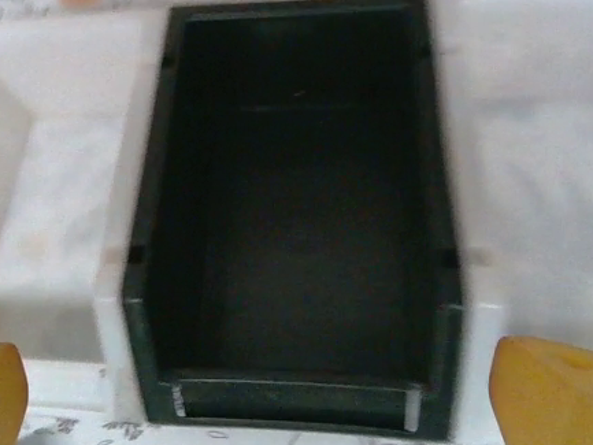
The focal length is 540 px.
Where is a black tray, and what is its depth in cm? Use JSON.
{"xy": [292, 281], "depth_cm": 26.3}
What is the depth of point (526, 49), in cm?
26.4
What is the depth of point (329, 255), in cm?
26.6
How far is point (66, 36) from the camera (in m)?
0.27
